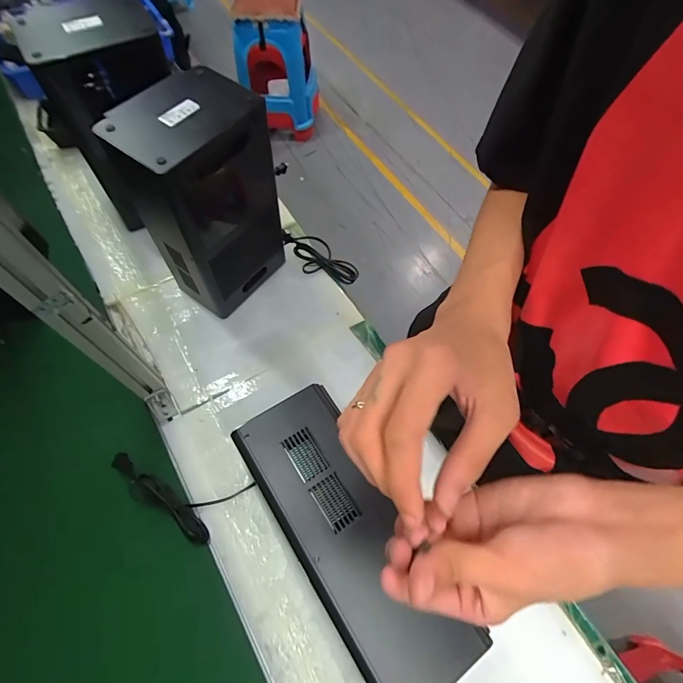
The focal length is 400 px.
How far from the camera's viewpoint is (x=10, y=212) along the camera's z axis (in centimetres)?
77.4

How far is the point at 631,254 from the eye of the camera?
23.4 centimetres

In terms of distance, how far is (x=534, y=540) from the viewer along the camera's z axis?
21.6 cm

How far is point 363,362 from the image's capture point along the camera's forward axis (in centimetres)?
76.1

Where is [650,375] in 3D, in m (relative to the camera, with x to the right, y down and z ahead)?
(0.186, 0.021, 0.244)

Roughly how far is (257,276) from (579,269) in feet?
2.087

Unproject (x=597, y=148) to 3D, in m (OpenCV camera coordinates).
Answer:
(0.152, -0.115, 0.241)

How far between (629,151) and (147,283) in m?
0.819

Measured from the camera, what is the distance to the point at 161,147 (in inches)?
19.88

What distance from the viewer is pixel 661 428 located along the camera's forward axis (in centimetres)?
25.4

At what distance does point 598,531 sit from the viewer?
0.713ft

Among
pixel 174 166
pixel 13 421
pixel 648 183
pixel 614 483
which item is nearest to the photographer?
pixel 648 183

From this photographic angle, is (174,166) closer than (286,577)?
Yes

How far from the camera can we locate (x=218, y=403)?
2.360 ft

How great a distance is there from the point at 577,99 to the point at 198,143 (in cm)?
42.6

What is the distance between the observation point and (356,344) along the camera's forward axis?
0.785m

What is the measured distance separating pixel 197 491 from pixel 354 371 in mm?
332

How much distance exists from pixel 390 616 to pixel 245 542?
25.4cm

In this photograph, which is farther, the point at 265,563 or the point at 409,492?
the point at 265,563

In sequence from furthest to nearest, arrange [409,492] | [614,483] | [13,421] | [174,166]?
[13,421] > [174,166] > [614,483] > [409,492]

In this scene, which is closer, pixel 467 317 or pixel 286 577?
pixel 467 317

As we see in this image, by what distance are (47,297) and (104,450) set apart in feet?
1.289

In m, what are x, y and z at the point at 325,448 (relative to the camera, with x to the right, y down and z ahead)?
(-0.021, 0.134, 0.508)
